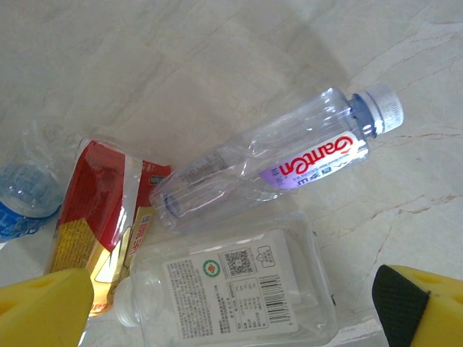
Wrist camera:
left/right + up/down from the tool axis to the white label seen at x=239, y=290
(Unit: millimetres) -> 5 millimetres to the right and 80 millimetres down should do it.
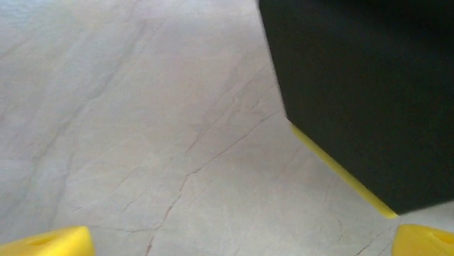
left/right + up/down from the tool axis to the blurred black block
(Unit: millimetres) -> 22 millimetres to the right and 59 millimetres up should do it.
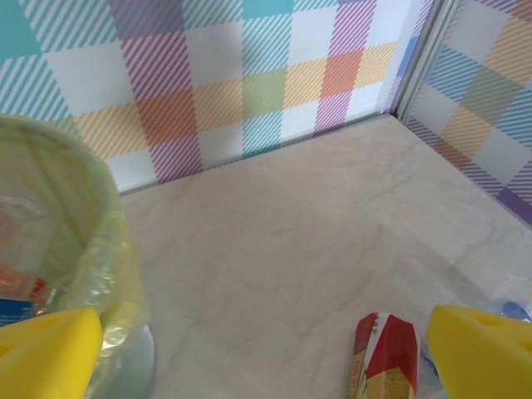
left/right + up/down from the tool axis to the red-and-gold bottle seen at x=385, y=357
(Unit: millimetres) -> 137 millimetres to the right and 241 millimetres down should do it.
